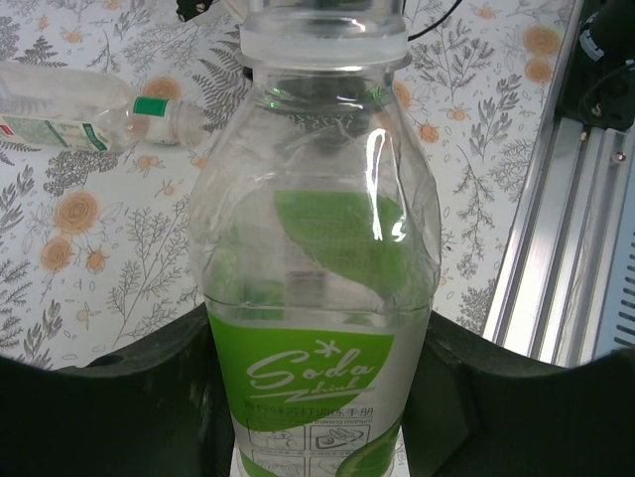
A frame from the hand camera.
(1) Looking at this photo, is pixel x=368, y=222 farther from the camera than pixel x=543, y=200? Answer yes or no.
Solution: no
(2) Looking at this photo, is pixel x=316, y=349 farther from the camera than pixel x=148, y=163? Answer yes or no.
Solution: no
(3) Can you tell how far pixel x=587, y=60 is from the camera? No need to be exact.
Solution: ~15 in
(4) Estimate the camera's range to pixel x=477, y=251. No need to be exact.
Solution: ~14 in
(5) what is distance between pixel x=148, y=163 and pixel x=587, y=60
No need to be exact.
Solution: ~18 in
